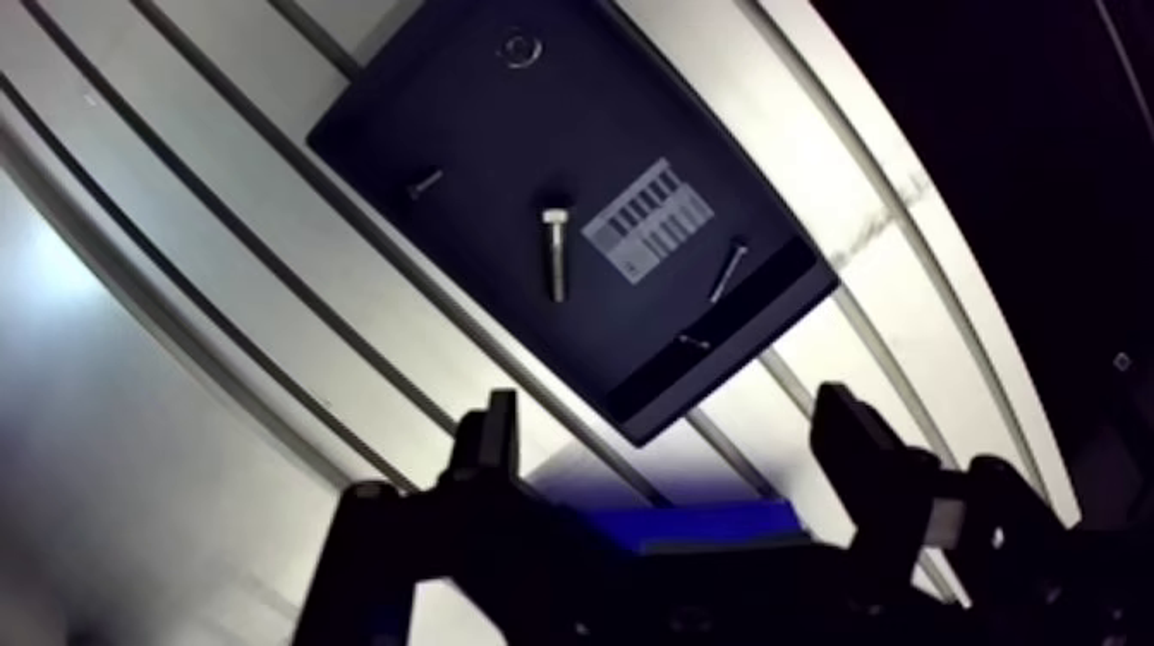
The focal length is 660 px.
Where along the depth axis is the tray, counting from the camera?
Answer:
27.3cm, roughly.
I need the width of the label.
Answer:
That'd be about 5.1cm.
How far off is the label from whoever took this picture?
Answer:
That's 29.2cm.
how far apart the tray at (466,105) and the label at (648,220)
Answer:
I'd say 9.6cm.
